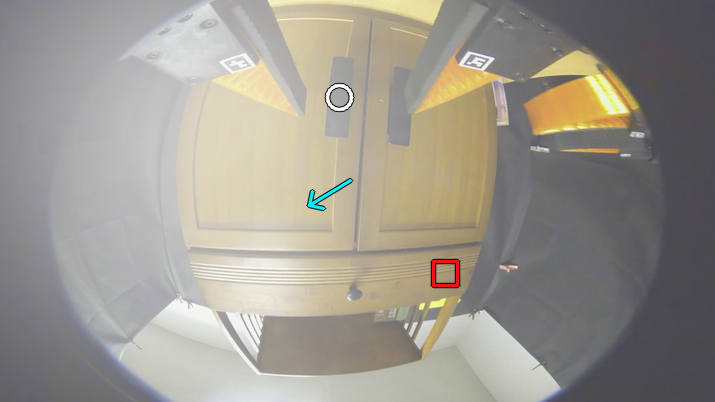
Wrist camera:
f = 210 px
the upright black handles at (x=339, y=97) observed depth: 23.3 cm
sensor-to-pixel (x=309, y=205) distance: 28.2 cm
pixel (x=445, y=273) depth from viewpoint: 37.0 cm
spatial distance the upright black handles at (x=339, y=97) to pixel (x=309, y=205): 16.9 cm
